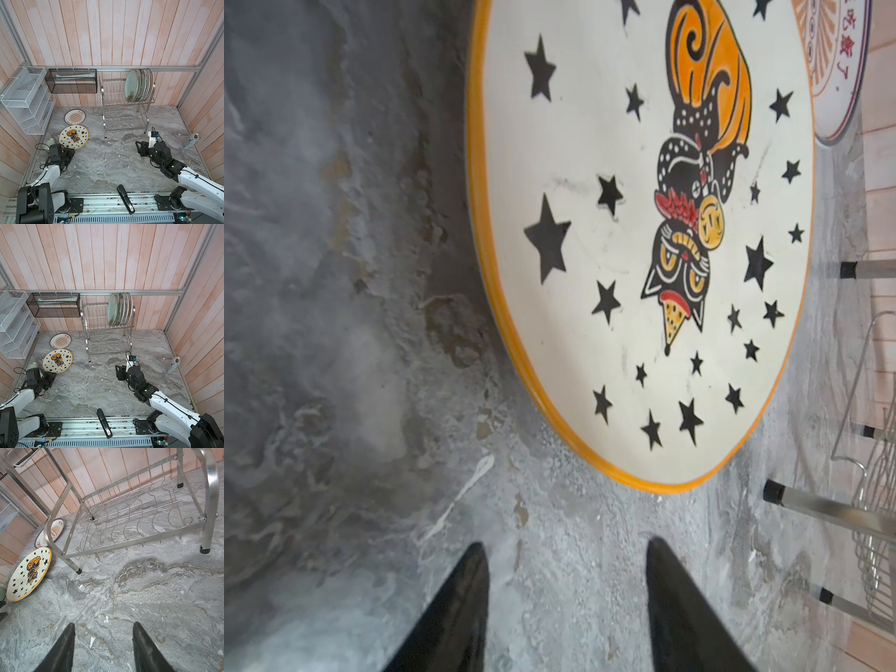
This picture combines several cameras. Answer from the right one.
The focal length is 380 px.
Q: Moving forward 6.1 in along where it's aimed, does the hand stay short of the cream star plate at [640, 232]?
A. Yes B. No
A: B
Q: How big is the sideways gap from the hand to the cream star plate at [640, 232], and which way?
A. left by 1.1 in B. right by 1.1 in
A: B
